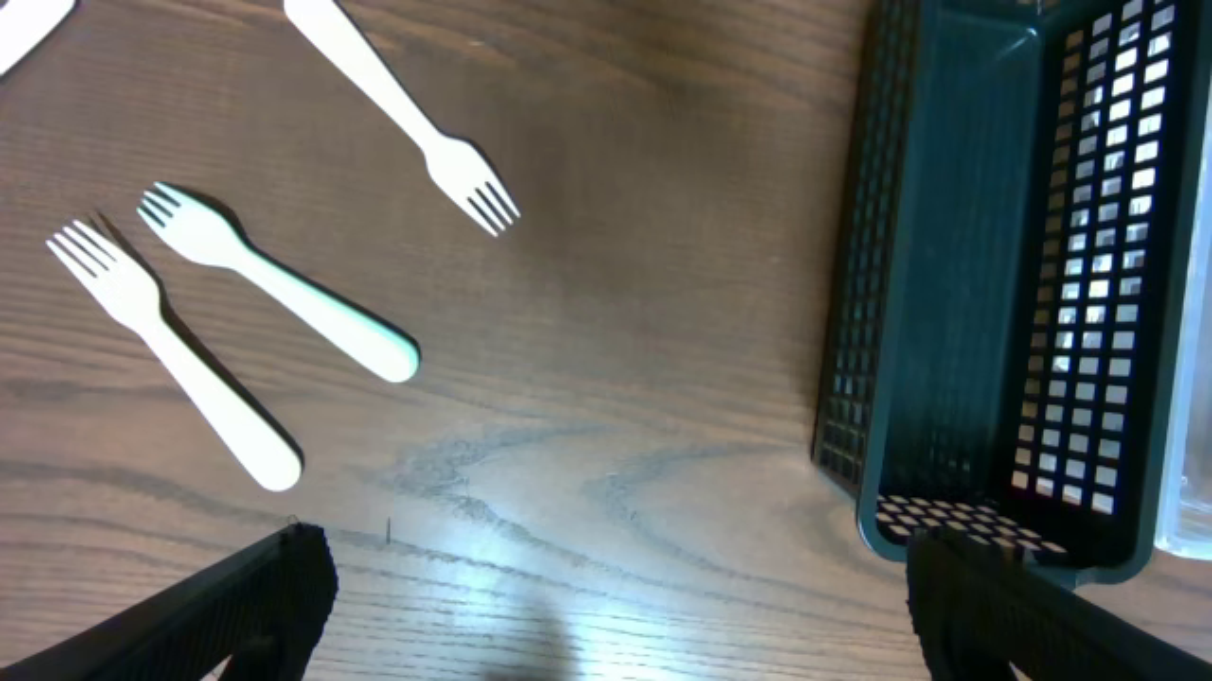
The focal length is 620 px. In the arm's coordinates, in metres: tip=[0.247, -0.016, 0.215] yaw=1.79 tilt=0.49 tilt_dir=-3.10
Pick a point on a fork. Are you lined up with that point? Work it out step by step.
Fork: at (99, 263)
Where the gripper would land: (568, 416)
Gap right in the picture ≈ -0.232 m
Gap up in the picture ≈ 0.075 m
Picture right, in the arm's axes = (cos(yaw), sin(yaw)) = (cos(1.79), sin(1.79)) = (-0.217, 0.976)
Picture up, in the arm's axes = (-sin(yaw), cos(yaw)) = (-0.976, -0.217)
Move = gap right × picture right + gap up × picture up = -0.232 × (-0.217, 0.976) + 0.075 × (-0.976, -0.217) = (-0.023, -0.243) m
New position = tip + move = (0.247, -0.016) + (-0.023, -0.243) = (0.224, -0.259) m
Length of the move = √((-0.023)² + (-0.243)²) = 0.244 m
Lined up (within 0.02 m)? 0.244 ≥ 0.02, so no
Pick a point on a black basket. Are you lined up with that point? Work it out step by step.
Black basket: at (1033, 112)
Where the gripper would land: (568, 416)
Gap right in the picture ≈ 0.257 m
Gap up in the picture ≈ 0.169 m
Picture right, in the arm's axes = (cos(yaw), sin(yaw)) = (cos(1.79), sin(1.79)) = (-0.217, 0.976)
Picture up, in the arm's axes = (-sin(yaw), cos(yaw)) = (-0.976, -0.217)
Move = gap right × picture right + gap up × picture up = 0.257 × (-0.217, 0.976) + 0.169 × (-0.976, -0.217) = (-0.221, 0.214) m
New position = tip + move = (0.247, -0.016) + (-0.221, 0.214) = (0.026, 0.198) m
Length of the move = √((-0.221)² + 0.214²) = 0.308 m
Lined up (within 0.02 m)? 0.308 ≥ 0.02, so no
